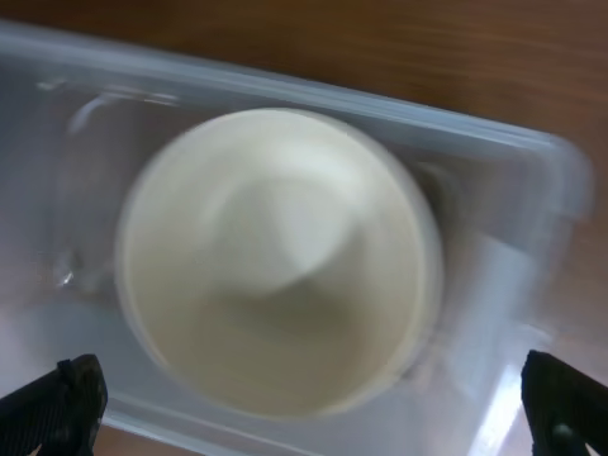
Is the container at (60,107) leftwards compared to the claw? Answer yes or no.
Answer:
yes
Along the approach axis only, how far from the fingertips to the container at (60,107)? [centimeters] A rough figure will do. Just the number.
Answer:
23
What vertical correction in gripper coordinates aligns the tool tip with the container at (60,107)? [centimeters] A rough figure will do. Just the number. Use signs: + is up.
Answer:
3
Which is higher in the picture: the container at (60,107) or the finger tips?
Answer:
the container at (60,107)
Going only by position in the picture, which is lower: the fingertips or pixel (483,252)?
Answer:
the fingertips
